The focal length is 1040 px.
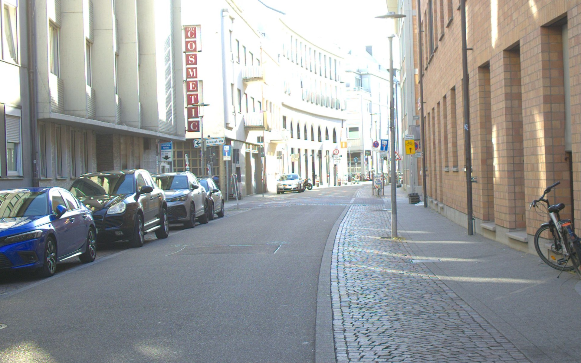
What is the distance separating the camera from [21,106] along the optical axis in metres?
24.4

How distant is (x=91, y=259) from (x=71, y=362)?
10762mm

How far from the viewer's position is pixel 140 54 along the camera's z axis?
1449 inches

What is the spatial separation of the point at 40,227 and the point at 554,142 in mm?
7795

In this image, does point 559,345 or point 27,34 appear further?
point 27,34

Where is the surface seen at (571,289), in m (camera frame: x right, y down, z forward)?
(3.27, 1.28, 11.98)

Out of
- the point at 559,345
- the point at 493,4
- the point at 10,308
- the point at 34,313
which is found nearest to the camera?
the point at 559,345

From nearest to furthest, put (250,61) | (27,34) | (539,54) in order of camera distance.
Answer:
1. (539,54)
2. (27,34)
3. (250,61)

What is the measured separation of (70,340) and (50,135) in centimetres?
1899

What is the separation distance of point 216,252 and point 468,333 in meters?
10.3

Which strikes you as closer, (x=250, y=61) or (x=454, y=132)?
(x=454, y=132)

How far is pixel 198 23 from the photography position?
5825cm

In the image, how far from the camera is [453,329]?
9610mm

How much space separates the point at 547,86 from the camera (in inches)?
617

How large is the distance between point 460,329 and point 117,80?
2513cm

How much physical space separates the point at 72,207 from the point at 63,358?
8.85 m

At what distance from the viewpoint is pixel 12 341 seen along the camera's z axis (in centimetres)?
950

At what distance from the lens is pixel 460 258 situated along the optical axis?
684 inches

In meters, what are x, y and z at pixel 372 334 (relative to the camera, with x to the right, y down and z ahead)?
(0.75, 1.41, 9.37)

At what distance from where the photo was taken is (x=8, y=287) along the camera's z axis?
49.1ft

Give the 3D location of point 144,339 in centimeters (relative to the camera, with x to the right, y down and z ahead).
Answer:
(-129, 144, 926)

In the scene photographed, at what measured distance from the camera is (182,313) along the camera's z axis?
10.8 meters

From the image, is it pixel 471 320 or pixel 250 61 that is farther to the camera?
pixel 250 61
